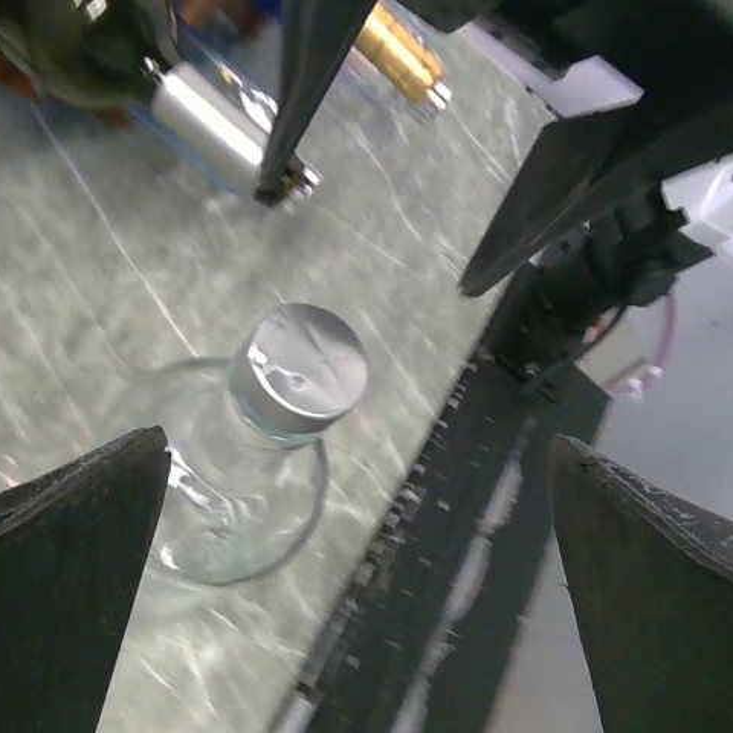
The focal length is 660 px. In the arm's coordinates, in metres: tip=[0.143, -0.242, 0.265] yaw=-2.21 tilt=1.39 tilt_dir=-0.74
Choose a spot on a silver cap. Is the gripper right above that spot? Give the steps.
Silver cap: pixel (297, 374)
Where the gripper would land: (156, 596)
Gap right in the image: about -0.012 m (as if seen from straight overhead; perspective puts the point's pixel right of the landing spot)
Gap up in the image: about 0.022 m
Image right, in the arm's axes = (cos(yaw), sin(yaw)) = (cos(-2.21), sin(-2.21)) = (-0.597, -0.803)
Image up, in the arm's axes = (-sin(yaw), cos(yaw)) = (0.803, -0.597)
Move = gap right * image right + gap up * image up = -0.012 * (-0.597, -0.803) + 0.022 * (0.803, -0.597) = (0.025, -0.003) m
New position = tip + move = (0.143, -0.242) + (0.025, -0.003) = (0.168, -0.245) m
Length of the move = sqrt(0.025^2 + (-0.003)^2) = 0.025 m
Lined up (within 0.02 m)? 0.025 >= 0.02, so no
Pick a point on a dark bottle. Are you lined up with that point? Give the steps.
Dark bottle: pixel (95, 49)
Where the gripper would land: (156, 596)
Gap right in the image: about -0.086 m
Gap up in the image: about 0.196 m
Image right, in the arm's axes = (cos(yaw), sin(yaw)) = (cos(-2.21), sin(-2.21)) = (-0.597, -0.803)
Image up, in the arm's axes = (-sin(yaw), cos(yaw)) = (0.803, -0.597)
Move = gap right * image right + gap up * image up = -0.086 * (-0.597, -0.803) + 0.196 * (0.803, -0.597) = (0.209, -0.048) m
New position = tip + move = (0.143, -0.242) + (0.209, -0.048) = (0.352, -0.290) m
Length of the move = sqrt(0.209^2 + (-0.048)^2) = 0.214 m
Lined up (within 0.02 m)? 0.214 >= 0.02, so no
